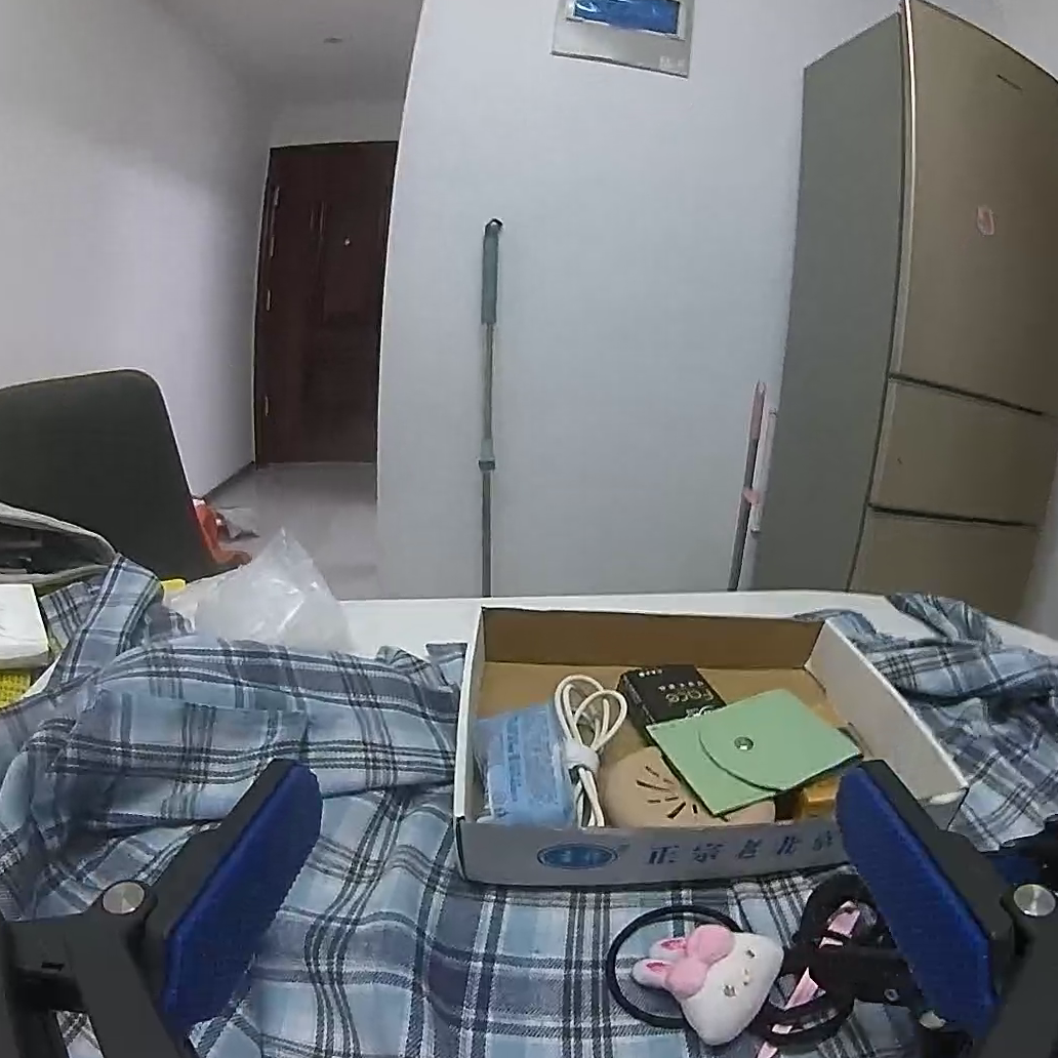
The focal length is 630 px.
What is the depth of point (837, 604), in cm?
58.0
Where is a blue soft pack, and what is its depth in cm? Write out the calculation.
Pixel: (519, 748)
Opposite edges: (481, 772), (562, 763)
Size in pixels = sqrt((562 - 481)^2 + (772 - 763)^2) = 81 px
Physical size: about 3.5 cm
Distance = focal length * physical size / size in pixels = 630 * 3.5 / 81 = 27.2 cm
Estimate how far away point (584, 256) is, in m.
1.267
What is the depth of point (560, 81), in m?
1.088
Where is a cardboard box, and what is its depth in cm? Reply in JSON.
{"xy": [525, 651], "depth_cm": 39.5}
